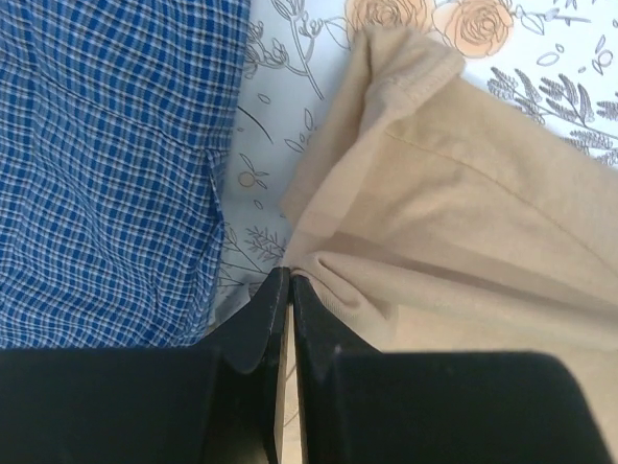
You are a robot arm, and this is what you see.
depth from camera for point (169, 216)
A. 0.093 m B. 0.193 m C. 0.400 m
B.

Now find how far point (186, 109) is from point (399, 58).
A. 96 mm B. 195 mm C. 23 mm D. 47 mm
A.

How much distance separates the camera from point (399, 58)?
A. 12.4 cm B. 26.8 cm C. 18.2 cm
C.

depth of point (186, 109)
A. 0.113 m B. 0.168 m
B.

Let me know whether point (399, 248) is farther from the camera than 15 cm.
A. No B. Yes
B.

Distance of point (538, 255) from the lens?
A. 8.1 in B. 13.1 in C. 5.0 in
A.

